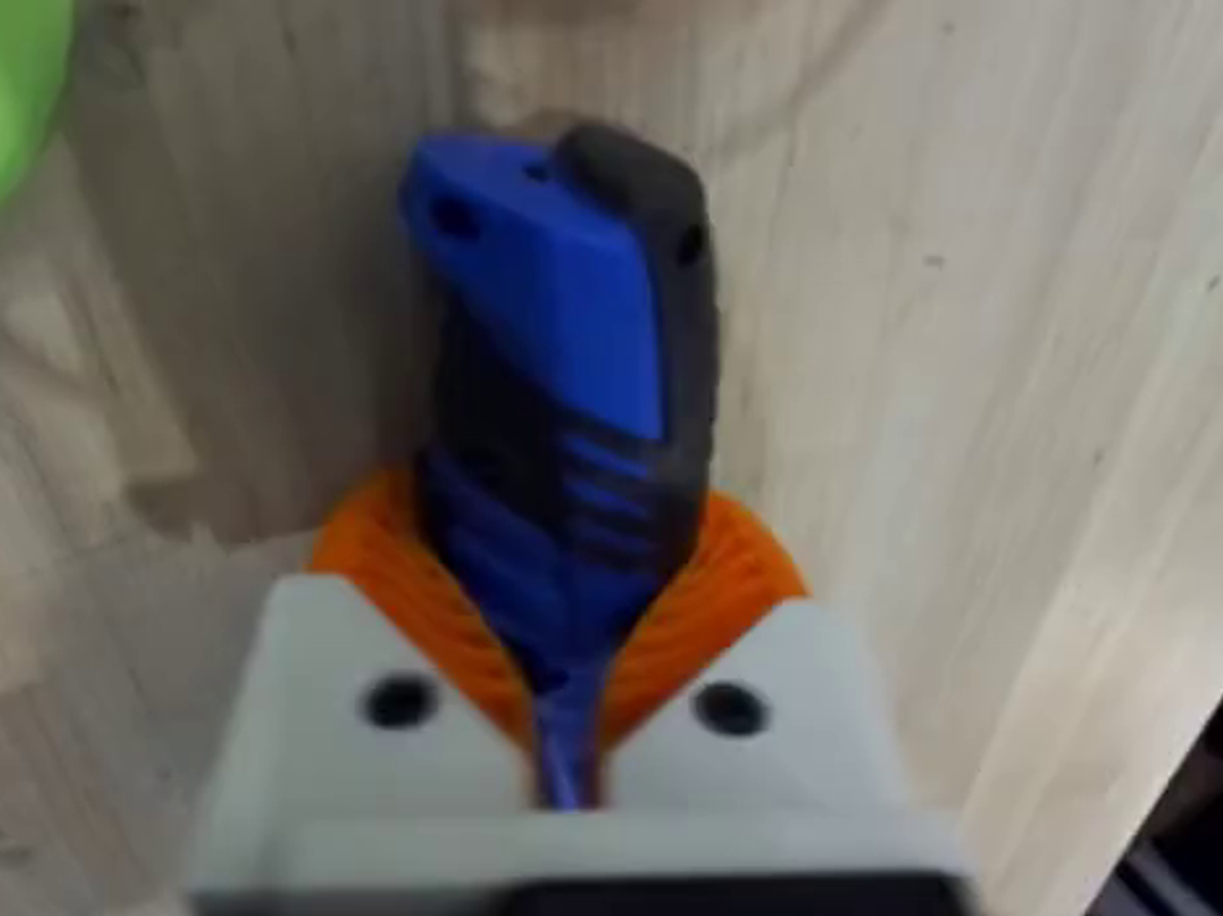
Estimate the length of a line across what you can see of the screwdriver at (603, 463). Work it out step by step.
Real span ≈ 5.1 cm
Edges: (418, 474), (709, 458)
Span in the image = √((709 − 418)² + (474 − 458)²) = 291 px
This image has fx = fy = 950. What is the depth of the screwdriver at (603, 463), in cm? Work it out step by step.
Depth = focal length × real span / span in the image = 950 × 5.1 / 291 = 16.6 cm
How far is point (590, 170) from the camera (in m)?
0.14
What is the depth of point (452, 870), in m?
0.12
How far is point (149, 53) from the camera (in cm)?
13.0
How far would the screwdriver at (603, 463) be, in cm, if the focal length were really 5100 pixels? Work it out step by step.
Depth = focal length × real span / span in the image = 5100 × 5.1 / 291 = 89.4 cm
